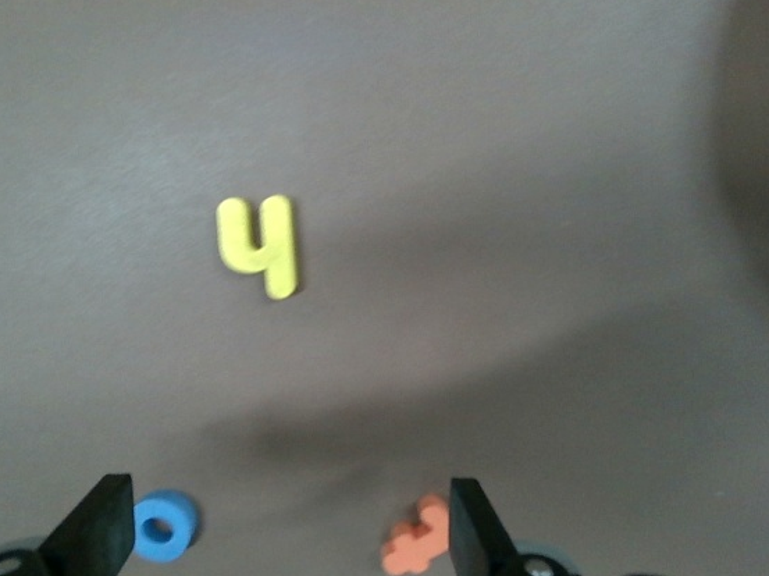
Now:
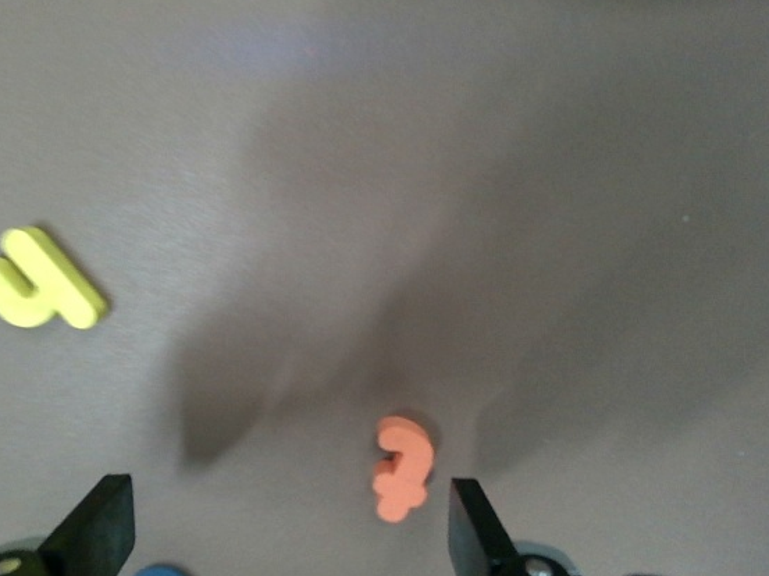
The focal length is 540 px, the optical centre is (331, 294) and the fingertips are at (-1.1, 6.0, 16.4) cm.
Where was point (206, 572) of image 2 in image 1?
[211, 507]
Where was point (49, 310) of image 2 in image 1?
[261, 267]
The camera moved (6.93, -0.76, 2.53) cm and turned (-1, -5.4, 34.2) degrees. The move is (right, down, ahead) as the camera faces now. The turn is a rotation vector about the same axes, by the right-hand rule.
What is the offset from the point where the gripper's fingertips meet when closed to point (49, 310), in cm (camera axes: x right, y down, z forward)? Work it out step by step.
Match in image 1: (261, 267)
Lens distortion: small
Without the rotation = (261, 267) rotated by (1, 5.4, -34.2) degrees = (304, 287)
Parallax in x = 304 − 49 = 255 px
Pixels from centre = 304 − 331 = -27 px
Depth = (focal length × move right − pixels from centre × move ahead) / parallax = (540 × 6.93 − (-27) × 2.53) / 255 = (3742.2 − (-68.31)) / 255 = 3810.51 / 255 = 14.9 cm
Right of the camera = (x − centre x) × depth / focal length = (49 − 331) × 14.9 / 540 = -7.8 cm
Down from the camera = (y − centre y) × depth / focal length = (310 − 294) × 14.9 / 540 = 0.4 cm
From the fingertips = (right, down, depth) − fingertips = (-7.8, 0.4, 14.9) − (-1.1, 6.0, 16.4) = (-6.7, -5.6, -1.5) cm
If I closed now, would that point be between the fingertips? no
